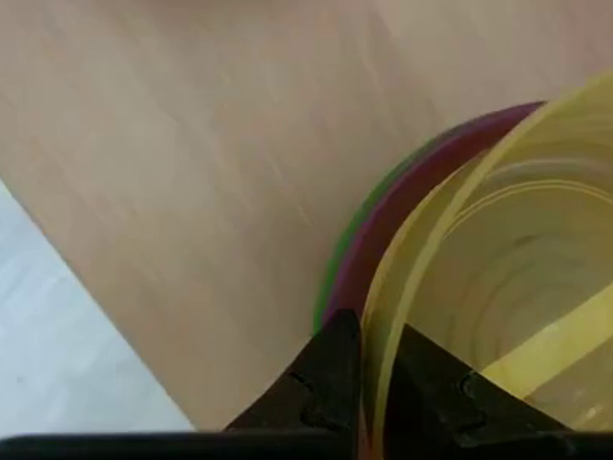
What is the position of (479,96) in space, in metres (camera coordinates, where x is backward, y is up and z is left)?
(-0.186, 0.050, -0.064)

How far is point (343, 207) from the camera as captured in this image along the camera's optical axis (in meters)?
0.178

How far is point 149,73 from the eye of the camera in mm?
153

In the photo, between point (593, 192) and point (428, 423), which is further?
point (593, 192)

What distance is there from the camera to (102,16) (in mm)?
148

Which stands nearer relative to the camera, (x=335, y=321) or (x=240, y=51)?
(x=335, y=321)

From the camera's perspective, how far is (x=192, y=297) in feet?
0.526

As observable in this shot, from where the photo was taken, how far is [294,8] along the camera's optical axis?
0.548 ft

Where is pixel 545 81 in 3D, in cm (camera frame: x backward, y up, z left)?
(-18.7, 5.6, -9.0)

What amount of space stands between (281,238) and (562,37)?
5.08 inches

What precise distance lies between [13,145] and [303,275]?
97mm

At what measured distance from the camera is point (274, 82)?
16.9 centimetres

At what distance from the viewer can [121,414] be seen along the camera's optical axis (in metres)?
0.299

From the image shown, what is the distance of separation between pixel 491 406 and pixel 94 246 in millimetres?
126

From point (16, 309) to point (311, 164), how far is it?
21.3 cm

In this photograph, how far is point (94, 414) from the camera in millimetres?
297

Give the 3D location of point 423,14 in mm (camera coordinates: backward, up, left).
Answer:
(-182, 78, -42)

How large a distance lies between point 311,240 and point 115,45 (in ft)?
0.281

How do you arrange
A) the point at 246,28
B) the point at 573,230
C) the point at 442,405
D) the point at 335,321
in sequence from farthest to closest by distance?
1. the point at 246,28
2. the point at 573,230
3. the point at 335,321
4. the point at 442,405

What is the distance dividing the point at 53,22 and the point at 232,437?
5.86 inches

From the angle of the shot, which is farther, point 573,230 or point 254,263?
point 254,263

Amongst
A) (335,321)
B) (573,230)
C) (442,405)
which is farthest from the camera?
(573,230)

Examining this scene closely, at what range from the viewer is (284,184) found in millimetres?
169
